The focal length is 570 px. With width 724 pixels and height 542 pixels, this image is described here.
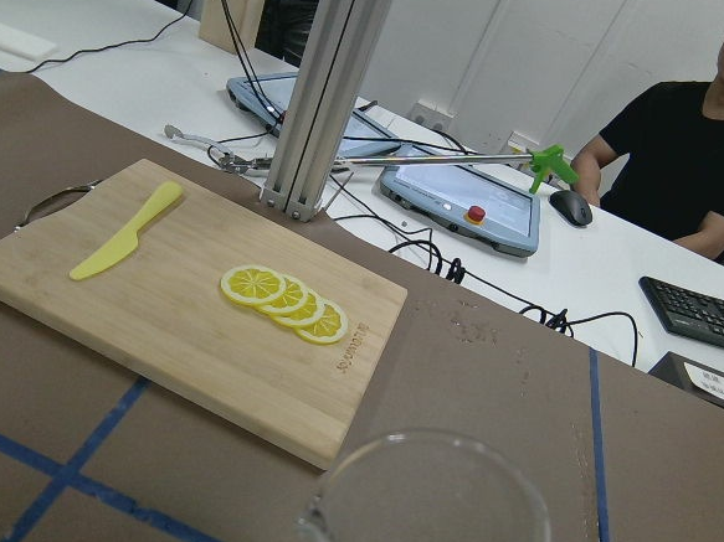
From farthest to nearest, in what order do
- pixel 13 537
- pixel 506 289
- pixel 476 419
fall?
1. pixel 506 289
2. pixel 476 419
3. pixel 13 537

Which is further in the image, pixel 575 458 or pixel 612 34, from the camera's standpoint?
pixel 612 34

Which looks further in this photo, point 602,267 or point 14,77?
point 602,267

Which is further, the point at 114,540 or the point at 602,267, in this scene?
the point at 602,267

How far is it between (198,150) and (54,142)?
289 millimetres

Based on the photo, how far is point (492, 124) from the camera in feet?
8.235

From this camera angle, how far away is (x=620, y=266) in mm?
1116

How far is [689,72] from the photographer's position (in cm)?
220.6

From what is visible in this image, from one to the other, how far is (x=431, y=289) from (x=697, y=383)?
409 mm

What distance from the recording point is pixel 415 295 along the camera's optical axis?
646mm

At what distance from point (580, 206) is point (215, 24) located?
870 mm

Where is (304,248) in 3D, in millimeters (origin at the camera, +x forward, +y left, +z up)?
(613, 61, 24)

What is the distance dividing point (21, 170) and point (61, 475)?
34.7cm

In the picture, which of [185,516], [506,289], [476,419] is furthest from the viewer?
[506,289]

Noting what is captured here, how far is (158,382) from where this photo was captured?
44.9cm

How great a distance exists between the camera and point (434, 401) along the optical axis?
0.536 meters

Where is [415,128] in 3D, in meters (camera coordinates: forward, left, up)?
(1.264, -0.118, 0.316)

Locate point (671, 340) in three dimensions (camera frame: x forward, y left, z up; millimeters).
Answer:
(968, -526, -118)

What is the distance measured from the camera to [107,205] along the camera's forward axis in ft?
1.838

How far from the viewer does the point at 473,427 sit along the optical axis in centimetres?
52.8

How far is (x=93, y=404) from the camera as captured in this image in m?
0.421

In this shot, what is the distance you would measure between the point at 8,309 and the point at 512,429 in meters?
0.446

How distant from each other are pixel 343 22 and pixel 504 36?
6.541 feet
